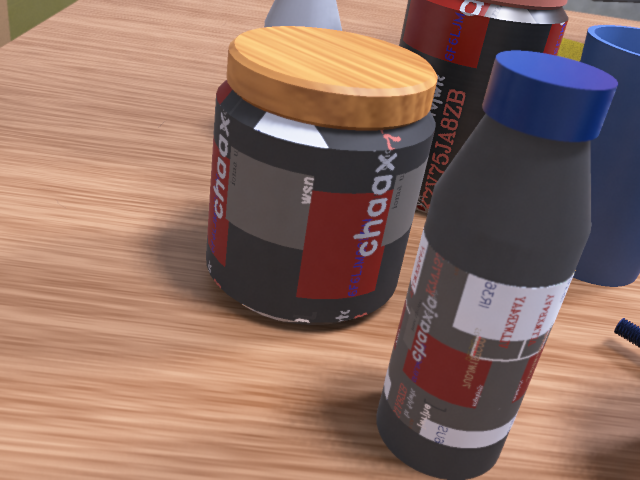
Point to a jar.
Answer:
[316,171]

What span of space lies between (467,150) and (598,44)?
0.150 metres

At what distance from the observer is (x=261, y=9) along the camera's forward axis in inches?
28.84

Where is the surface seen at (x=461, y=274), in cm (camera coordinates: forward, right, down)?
(17.7, 3.8, 0.9)

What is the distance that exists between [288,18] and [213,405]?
212 mm

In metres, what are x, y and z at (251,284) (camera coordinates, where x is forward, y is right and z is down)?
(0.258, -0.027, 0.017)

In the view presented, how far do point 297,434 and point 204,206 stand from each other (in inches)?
6.08

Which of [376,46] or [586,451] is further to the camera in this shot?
[376,46]

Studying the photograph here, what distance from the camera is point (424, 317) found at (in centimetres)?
19.1

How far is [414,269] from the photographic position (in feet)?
0.649

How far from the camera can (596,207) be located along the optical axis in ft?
1.009

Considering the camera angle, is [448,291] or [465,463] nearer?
[448,291]

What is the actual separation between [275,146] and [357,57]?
0.171ft

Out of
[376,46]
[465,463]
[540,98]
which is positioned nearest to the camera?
[540,98]

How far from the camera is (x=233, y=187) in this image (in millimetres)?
245

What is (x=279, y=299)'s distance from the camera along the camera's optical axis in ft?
0.840

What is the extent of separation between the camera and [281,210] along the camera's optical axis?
237 millimetres

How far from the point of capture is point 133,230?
311mm
